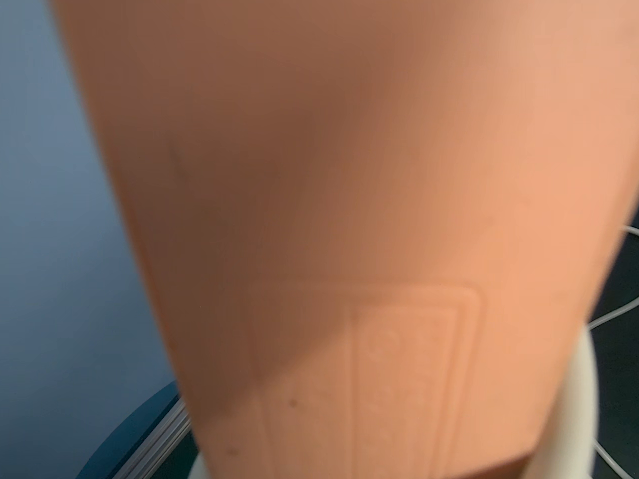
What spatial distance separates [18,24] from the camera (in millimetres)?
275

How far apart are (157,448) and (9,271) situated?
298 mm

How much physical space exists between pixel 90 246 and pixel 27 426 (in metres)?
0.227

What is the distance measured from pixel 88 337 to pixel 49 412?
0.103 meters

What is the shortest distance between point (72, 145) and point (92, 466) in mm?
432

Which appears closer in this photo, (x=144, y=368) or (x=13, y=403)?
(x=13, y=403)

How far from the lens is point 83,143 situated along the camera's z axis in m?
0.327

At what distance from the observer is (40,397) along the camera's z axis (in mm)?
404

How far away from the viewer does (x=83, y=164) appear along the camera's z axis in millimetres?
334

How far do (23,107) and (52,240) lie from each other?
111 mm

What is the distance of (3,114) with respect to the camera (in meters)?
0.289

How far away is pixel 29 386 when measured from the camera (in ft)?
1.283

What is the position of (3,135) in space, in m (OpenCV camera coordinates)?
(-0.241, -0.074, 0.294)

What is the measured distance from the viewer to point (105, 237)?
37.3 centimetres

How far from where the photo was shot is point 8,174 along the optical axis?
0.304 meters

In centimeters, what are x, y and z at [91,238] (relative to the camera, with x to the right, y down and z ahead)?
(-22.6, 0.1, 36.5)

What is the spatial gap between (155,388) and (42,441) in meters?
0.128

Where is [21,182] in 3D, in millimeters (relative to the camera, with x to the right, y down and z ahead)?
(-245, -43, 312)

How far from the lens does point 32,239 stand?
13.13 inches

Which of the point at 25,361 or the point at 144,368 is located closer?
the point at 25,361
